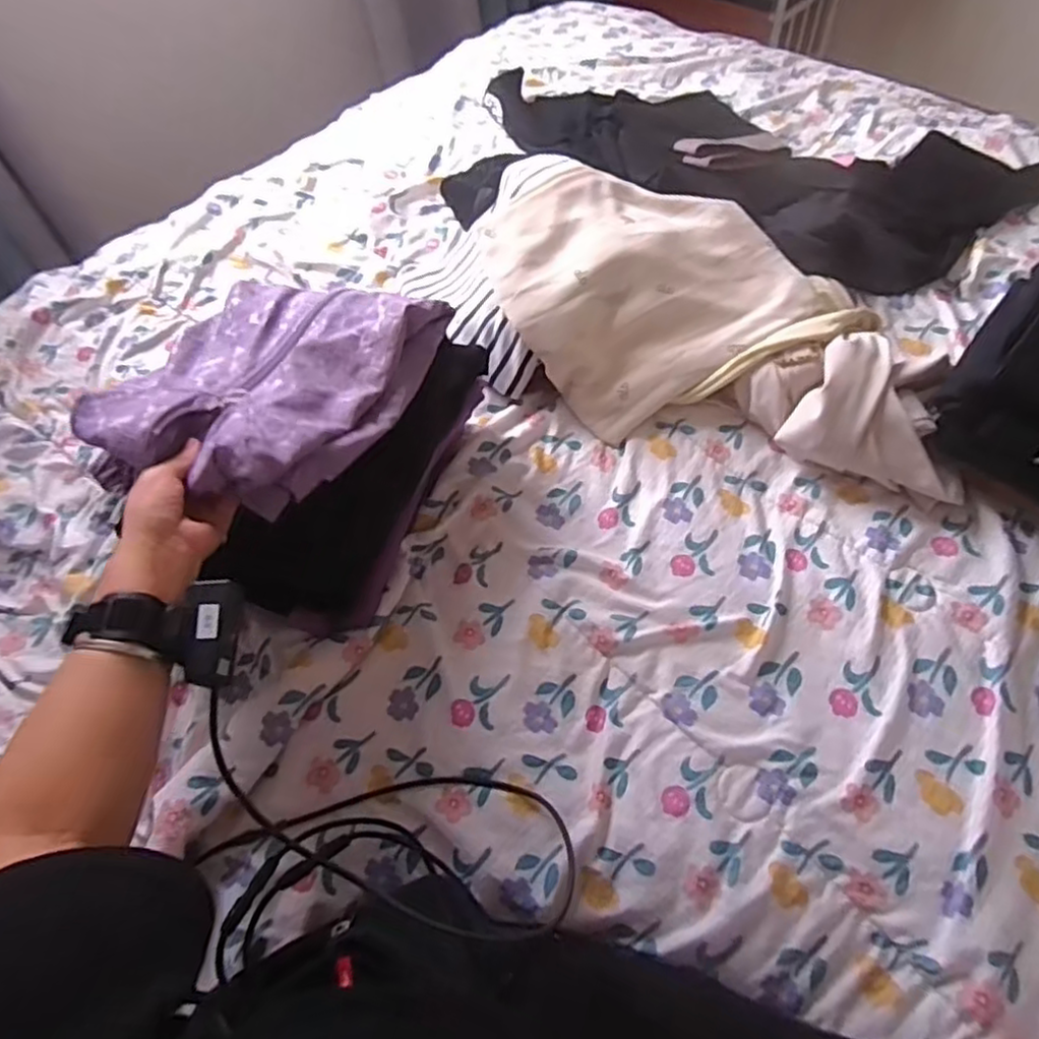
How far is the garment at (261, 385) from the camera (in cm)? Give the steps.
Endpoints: (72, 428), (451, 309)
Actual size: about 36.6 cm
Size in the image = sqrt((451 - 72)^2 + (428 - 309)^2) = 397 px
Focal length: about 690 px
Depth = focal length * actual size / size in the image = 690 * 36.6 / 397 = 63.6 cm
